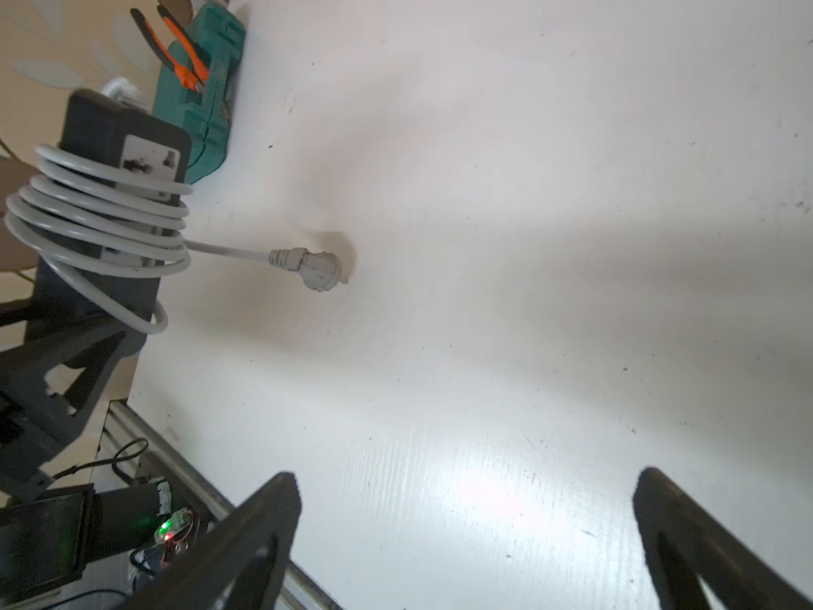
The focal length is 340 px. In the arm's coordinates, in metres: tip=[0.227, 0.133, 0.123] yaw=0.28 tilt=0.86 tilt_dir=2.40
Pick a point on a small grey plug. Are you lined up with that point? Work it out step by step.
Small grey plug: pixel (318, 268)
Going straight down, the gripper lands at: (568, 442)
Offset right in the picture ≈ -0.219 m
Offset up in the picture ≈ 0.129 m
Picture right, in the arm's axes = (cos(yaw), sin(yaw)) = (cos(0.28), sin(0.28)) = (0.961, 0.276)
Picture up, in the arm's axes = (-sin(yaw), cos(yaw)) = (-0.276, 0.961)
Move = offset right × picture right + offset up × picture up = -0.219 × (0.961, 0.276) + 0.129 × (-0.276, 0.961) = (-0.246, 0.064) m
New position = tip + move = (0.227, 0.133) + (-0.246, 0.064) = (-0.019, 0.197) m
Distance to move = √((-0.246)² + 0.064²) = 0.254 m
Lined up (within 0.02 m)? 0.254 ≥ 0.02, so no
